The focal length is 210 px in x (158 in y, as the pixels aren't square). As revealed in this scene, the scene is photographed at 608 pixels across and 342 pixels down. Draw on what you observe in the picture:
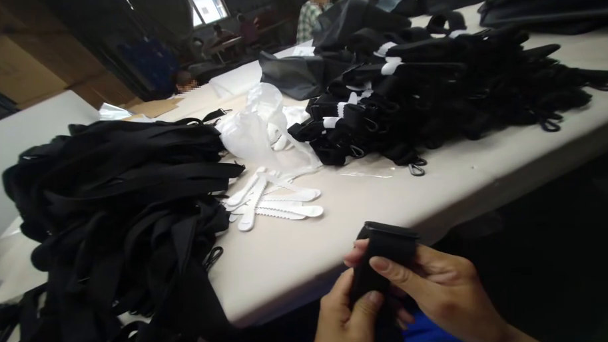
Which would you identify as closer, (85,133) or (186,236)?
(186,236)

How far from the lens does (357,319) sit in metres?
0.210

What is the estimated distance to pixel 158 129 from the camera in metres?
0.459

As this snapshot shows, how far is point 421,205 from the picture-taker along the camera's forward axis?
14.53 inches

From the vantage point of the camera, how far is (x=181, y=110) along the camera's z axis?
1.152 meters

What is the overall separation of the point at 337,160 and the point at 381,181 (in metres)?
0.107

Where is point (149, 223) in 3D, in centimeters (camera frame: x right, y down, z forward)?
(-27.6, 12.5, 33.4)

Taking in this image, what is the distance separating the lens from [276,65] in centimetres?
88.2

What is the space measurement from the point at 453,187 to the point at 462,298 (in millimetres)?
270

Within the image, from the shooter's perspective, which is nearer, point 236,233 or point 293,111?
point 236,233

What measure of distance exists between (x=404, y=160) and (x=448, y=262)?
11.79 inches

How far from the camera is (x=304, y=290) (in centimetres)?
31.3

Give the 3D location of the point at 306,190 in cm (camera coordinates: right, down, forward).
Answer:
(0.3, 5.6, 43.6)

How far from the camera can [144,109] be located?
1319 mm

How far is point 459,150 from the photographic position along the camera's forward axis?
46.1 centimetres

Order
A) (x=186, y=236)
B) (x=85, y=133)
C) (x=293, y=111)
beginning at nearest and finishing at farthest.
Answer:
(x=186, y=236) < (x=85, y=133) < (x=293, y=111)

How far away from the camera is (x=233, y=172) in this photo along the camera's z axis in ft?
1.670

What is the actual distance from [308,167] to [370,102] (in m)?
0.212

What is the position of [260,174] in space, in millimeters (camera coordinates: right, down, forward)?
(-106, 12, 495)

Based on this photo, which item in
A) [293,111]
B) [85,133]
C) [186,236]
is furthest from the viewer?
[293,111]

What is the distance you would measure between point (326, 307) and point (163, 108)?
1.567m

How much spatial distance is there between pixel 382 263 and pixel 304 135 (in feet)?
1.228
